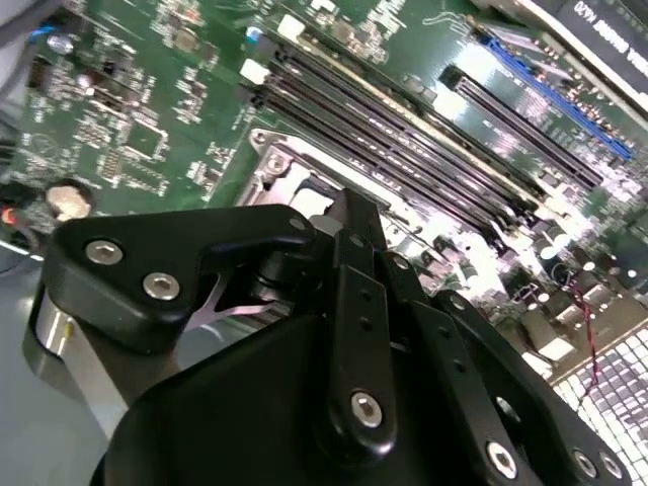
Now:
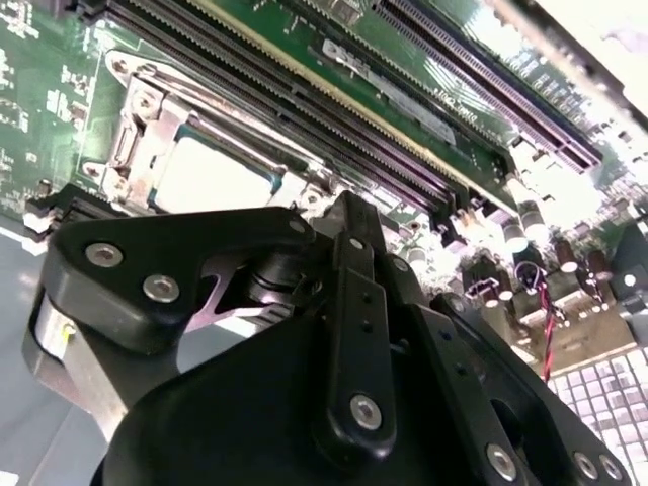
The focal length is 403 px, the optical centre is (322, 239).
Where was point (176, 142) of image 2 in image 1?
[295, 193]
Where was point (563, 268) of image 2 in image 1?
[585, 268]
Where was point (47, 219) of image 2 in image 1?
hidden
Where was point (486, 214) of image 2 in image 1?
[531, 226]
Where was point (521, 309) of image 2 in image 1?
[556, 308]
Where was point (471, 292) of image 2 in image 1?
[516, 298]
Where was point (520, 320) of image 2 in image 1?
[556, 318]
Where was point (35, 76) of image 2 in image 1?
[186, 151]
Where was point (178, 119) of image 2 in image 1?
[300, 177]
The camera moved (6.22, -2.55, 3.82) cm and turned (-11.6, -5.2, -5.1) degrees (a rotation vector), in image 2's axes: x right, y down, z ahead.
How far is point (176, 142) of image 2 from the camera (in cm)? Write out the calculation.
Same point in image 1: (295, 193)
Lens distortion: small
Without the rotation = (295, 193) rotated by (11.6, 5.2, 5.1) degrees = (339, 107)
Shift in x = 339 - 176 = 163 px
Pixels from centre = 339 - 322 = 17 px
Depth = (focal length * move right - pixels from centre * move ahead) / shift = (403 * 6.22 - 17 * 3.82) / 163 = (2506.66 - 64.94) / 163 = 2441.72 / 163 = 15.0 cm
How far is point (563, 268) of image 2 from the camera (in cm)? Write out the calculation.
Same point in image 1: (585, 268)
Lens distortion: small
Without the rotation = (585, 268) rotated by (11.6, 5.2, 5.1) degrees = (640, 212)
Shift in x = 640 - 563 = 77 px
Pixels from centre = 640 - 322 = 318 px
Depth = (focal length * move right - pixels from centre * move ahead) / shift = (403 * 6.22 - 318 * 3.82) / 77 = (2506.66 - 1214.76) / 77 = 1291.9 / 77 = 16.8 cm
